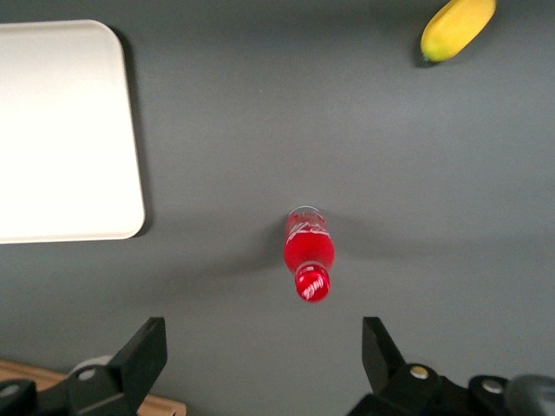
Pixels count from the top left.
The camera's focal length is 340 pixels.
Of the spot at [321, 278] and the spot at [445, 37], the spot at [445, 37] is lower.
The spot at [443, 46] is 40mm above the tabletop.
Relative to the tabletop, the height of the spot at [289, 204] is 0mm.
